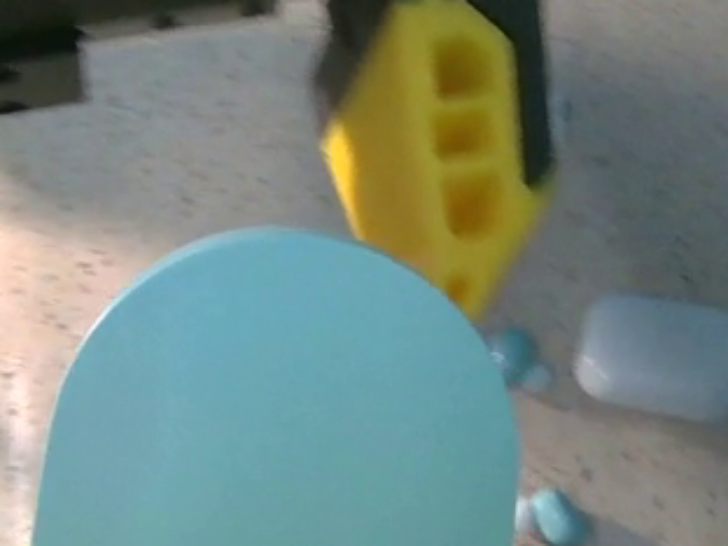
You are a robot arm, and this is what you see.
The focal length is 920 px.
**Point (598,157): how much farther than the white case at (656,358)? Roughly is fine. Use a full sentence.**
Measured from the camera, point (598,157) sits behind the white case at (656,358) by 6 centimetres.

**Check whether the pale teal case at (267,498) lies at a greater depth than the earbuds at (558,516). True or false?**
False

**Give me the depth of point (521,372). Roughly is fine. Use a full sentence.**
The camera is separated from point (521,372) by 36 centimetres.

